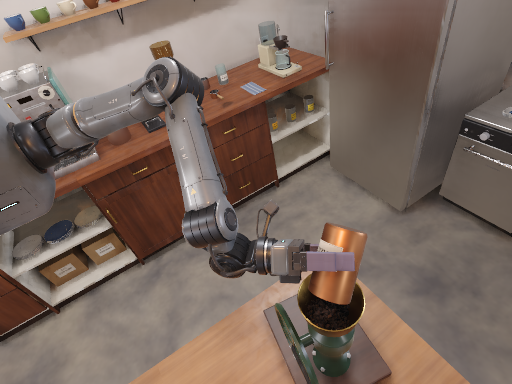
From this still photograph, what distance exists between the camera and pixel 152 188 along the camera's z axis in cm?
188.9

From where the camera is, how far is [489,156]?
1.634m

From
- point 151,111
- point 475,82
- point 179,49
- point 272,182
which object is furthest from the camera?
point 272,182

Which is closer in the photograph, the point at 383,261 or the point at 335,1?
the point at 335,1

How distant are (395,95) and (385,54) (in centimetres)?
22.5

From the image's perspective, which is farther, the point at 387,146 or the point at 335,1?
the point at 387,146

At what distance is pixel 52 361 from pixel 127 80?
1.835m

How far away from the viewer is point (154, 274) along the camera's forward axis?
2116 mm

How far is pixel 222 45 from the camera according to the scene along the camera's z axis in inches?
89.08

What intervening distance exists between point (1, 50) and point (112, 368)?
1879 mm

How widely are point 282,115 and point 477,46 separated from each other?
1.347m

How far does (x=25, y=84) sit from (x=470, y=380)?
8.730 ft

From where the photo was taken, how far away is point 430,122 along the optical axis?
165.2 cm

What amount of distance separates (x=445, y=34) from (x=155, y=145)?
1.542 meters

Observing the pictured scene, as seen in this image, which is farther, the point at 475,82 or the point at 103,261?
the point at 103,261

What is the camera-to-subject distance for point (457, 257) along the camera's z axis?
180.7 cm

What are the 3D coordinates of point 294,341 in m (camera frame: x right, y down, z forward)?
(0.070, 0.272, 0.541)

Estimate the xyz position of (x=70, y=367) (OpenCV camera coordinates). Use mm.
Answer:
(-1087, 1028, 1740)

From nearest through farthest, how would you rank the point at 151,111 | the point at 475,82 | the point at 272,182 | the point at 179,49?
1. the point at 151,111
2. the point at 475,82
3. the point at 179,49
4. the point at 272,182

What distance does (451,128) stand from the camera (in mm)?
1827

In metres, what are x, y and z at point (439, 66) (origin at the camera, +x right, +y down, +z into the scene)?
(0.887, -0.607, 1.436)

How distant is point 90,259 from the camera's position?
2194 mm

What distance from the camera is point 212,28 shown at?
2161 millimetres
